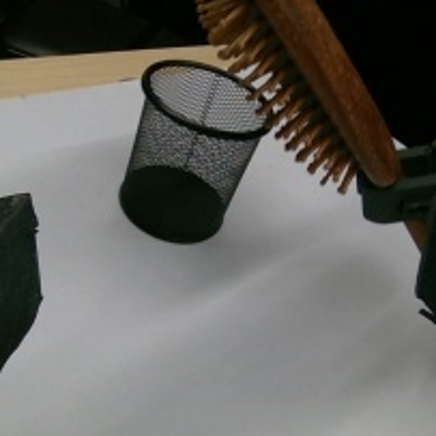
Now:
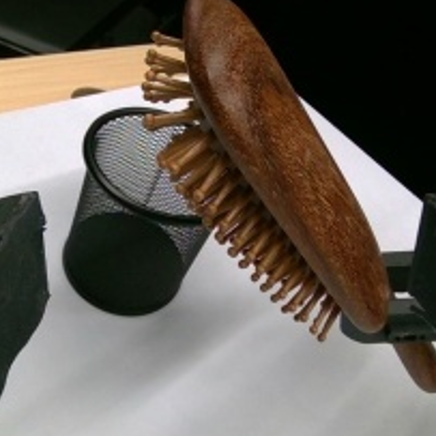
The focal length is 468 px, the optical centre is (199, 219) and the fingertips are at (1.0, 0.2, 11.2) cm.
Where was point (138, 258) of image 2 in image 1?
[184, 199]
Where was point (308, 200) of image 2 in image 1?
[323, 50]
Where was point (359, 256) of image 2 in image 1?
[366, 107]
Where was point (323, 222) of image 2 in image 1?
[335, 68]
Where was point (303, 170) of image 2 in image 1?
[318, 29]
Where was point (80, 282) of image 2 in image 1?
[135, 215]
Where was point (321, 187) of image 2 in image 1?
[331, 47]
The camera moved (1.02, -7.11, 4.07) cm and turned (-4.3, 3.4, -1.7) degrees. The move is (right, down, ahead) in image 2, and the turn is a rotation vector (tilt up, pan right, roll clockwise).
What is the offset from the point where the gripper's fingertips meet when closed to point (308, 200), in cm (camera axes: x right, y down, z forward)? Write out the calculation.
Same point in image 1: (323, 50)
Lens distortion: small
With the camera's turn undone = (323, 50) rotated by (4.3, -3.4, 1.7) degrees = (302, 15)
Shift in y = 15 - 200 = -185 px
Pixels from centre = 15 - 219 = -204 px
Depth = (focal length * move down - pixels from centre * move ahead) / shift = (468 * (-7.11) - (-204) * 4.07) / (-185) = (-3327.48 - (-830.28)) / (-185) = -2497.2 / (-185) = 13.5 cm
Right of the camera = (x - centre x) * depth / focal length = (308 - 199) * 13.5 / 468 = 3.1 cm
Down from the camera = (y - centre y) * depth / focal length = (200 - 219) * 13.5 / 468 = -0.5 cm
From the fingertips = (right, down, depth) - fingertips = (3.1, -0.5, 13.5) - (1.0, 0.2, 11.2) = (2.1, -0.7, 2.3) cm
Would the fingertips close on that exact spot? no
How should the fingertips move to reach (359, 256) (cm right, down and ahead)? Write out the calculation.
Same point in image 1: (366, 107)
Lens distortion: small
With the camera's turn undone = (366, 107) rotated by (4.3, -3.4, 1.7) degrees = (342, 76)
Shift in y = 76 - 256 = -180 px
Pixels from centre = 76 - 219 = -143 px
Depth = (focal length * move down - pixels from centre * move ahead) / shift = (468 * (-7.11) - (-143) * 4.07) / (-180) = (-3327.48 - (-582.01)) / (-180) = -2745.47 / (-180) = 15.3 cm
Right of the camera = (x - centre x) * depth / focal length = (359 - 199) * 15.3 / 468 = 5.2 cm
Down from the camera = (y - centre y) * depth / focal length = (256 - 219) * 15.3 / 468 = 1.2 cm
From the fingertips = (right, down, depth) - fingertips = (5.2, 1.2, 15.3) - (1.0, 0.2, 11.2) = (4.2, 1.0, 4.1) cm
Would the fingertips close on that exact spot? no
